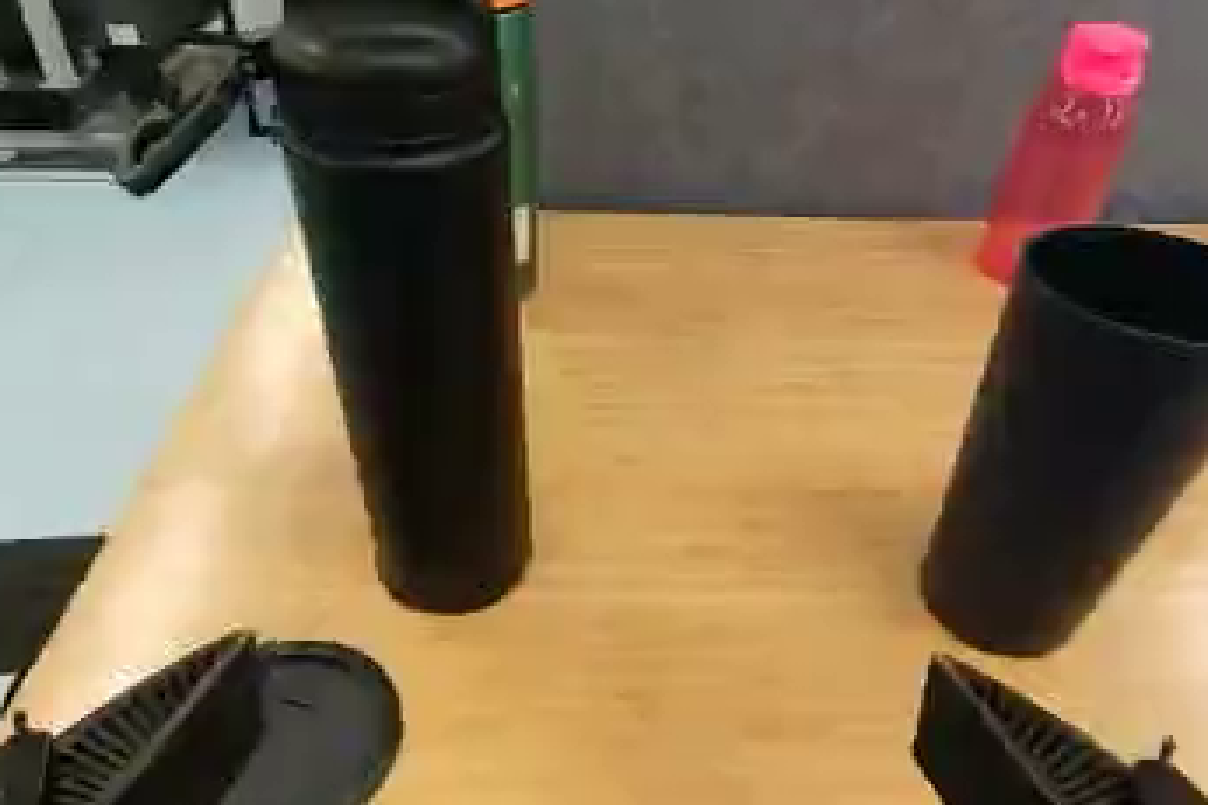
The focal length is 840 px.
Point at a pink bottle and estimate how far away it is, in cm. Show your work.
Location: (1073, 134)
Edges: (1016, 134), (1111, 171)
Size in pixels = √((1111 - 1016)² + (171 - 134)²) = 102 px
True size ≈ 6.6 cm
Distance from the camera = focal length · true size / size in pixels = 840 · 6.6 / 102 = 54.4 cm
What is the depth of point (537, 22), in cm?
62.8
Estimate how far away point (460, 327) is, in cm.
28.7
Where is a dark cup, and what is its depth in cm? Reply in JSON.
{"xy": [1136, 344], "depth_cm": 25.9}
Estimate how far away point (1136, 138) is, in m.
0.698
